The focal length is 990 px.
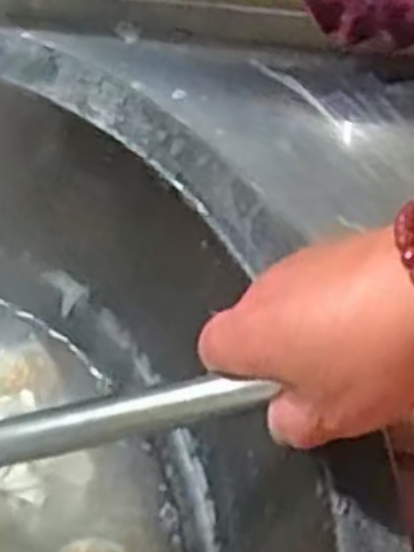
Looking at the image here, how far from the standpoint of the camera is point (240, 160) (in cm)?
60.1

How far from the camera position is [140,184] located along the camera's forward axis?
0.542 m

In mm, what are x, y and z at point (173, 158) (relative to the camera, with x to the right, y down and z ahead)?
(-18, -63, 530)

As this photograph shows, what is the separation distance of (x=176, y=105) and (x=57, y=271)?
12.7cm

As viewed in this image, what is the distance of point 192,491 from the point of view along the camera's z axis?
0.568m

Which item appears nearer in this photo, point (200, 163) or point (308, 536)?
point (308, 536)

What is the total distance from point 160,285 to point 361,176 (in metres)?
0.139

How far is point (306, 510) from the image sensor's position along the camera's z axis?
0.472 metres

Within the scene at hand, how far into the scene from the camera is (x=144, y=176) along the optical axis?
540mm

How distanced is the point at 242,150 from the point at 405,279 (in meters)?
0.278

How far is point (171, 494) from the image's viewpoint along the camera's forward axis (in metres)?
0.584

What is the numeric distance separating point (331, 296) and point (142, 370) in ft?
0.826

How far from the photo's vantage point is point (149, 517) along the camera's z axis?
59.0 cm

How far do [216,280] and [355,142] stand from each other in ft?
0.479

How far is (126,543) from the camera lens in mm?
583

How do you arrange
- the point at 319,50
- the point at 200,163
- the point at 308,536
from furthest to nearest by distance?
the point at 319,50
the point at 200,163
the point at 308,536

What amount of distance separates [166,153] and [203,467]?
17.4 centimetres

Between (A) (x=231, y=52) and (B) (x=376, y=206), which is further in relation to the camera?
(A) (x=231, y=52)

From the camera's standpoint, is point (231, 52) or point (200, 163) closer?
point (200, 163)

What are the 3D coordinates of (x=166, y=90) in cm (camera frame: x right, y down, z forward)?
(-2.6, -11.7, 62.0)

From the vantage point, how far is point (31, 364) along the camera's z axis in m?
0.633

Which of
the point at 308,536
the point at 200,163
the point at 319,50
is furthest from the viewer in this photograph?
the point at 319,50

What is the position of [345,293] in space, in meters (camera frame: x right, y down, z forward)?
(0.050, 0.006, 0.356)
